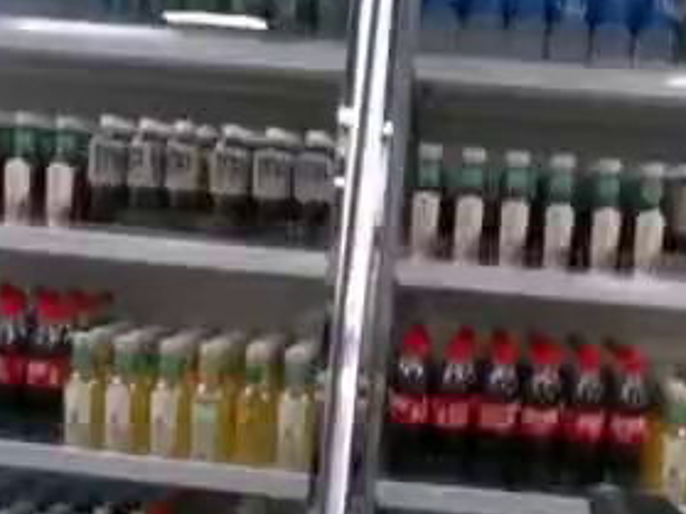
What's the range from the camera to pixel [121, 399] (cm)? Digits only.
138
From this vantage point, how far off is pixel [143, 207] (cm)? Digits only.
144
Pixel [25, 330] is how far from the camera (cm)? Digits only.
142
